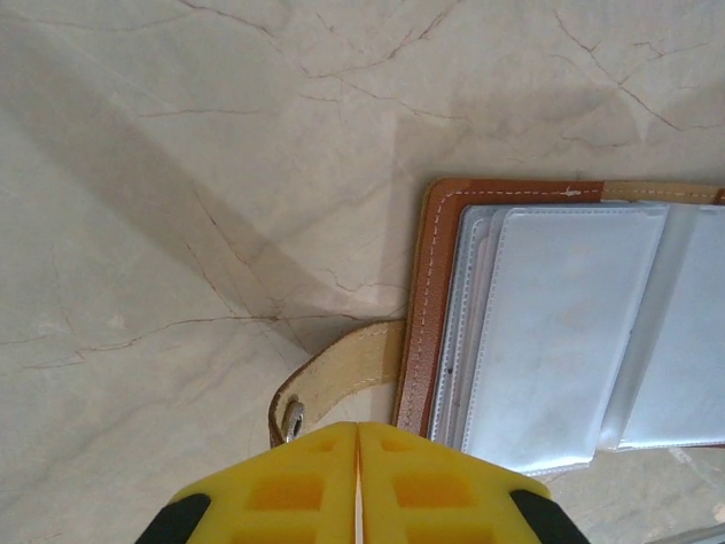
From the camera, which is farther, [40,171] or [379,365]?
[379,365]

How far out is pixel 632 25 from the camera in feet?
0.394

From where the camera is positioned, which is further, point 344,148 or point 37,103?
point 344,148

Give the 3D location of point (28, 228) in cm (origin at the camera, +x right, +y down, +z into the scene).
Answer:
(-7.0, -0.9, 9.3)

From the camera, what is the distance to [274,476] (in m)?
0.069

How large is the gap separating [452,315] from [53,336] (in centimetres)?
10.1

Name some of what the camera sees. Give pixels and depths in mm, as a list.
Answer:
- strap [340,380]: 128 mm

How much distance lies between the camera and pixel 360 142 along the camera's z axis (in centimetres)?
10.9

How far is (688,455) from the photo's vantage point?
216mm

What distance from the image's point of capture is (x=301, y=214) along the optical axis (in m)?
0.111

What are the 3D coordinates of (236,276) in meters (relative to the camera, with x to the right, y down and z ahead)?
(-0.031, 0.001, 0.111)

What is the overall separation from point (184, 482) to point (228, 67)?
113 millimetres

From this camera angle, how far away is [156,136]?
94 millimetres

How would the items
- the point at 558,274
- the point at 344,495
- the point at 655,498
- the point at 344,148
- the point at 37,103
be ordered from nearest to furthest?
the point at 344,495 → the point at 37,103 → the point at 344,148 → the point at 558,274 → the point at 655,498

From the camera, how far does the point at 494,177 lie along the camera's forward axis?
0.124m

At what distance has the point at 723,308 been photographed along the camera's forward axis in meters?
0.155

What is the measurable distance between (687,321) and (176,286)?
16.3cm

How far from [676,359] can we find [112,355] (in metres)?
0.179
